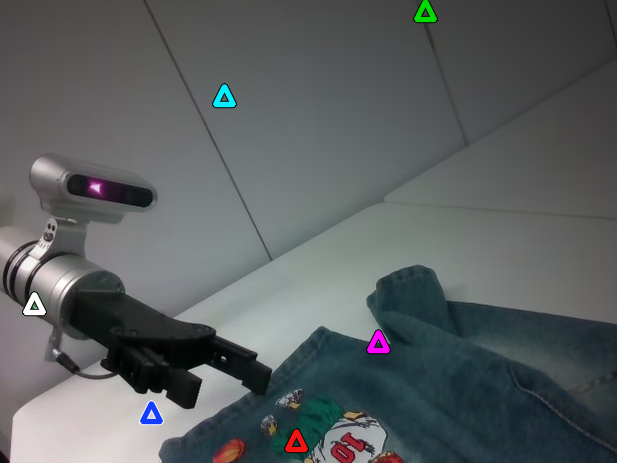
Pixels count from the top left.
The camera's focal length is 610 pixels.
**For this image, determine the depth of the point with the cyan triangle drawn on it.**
approximately 858 millimeters

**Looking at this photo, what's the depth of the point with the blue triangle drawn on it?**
approximately 610 millimeters

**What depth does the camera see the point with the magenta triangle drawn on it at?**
approximately 547 millimeters

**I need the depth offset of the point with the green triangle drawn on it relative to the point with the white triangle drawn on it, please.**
approximately 454 millimeters

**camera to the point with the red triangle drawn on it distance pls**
approximately 457 millimeters

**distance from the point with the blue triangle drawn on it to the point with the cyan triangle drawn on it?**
approximately 449 millimeters

